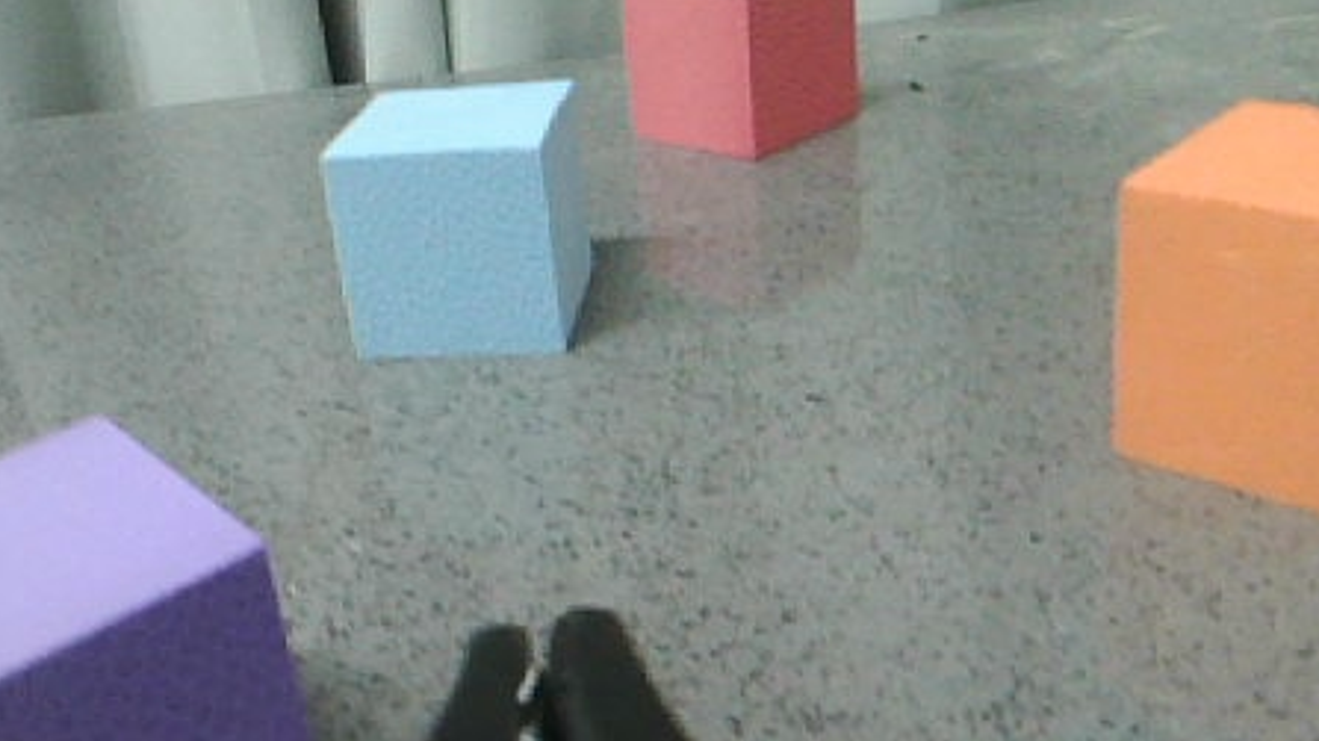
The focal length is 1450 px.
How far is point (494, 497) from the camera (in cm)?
33.0
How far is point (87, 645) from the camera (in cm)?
19.6
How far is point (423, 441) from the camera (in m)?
0.359
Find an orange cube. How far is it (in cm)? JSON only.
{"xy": [1311, 305], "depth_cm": 27.1}
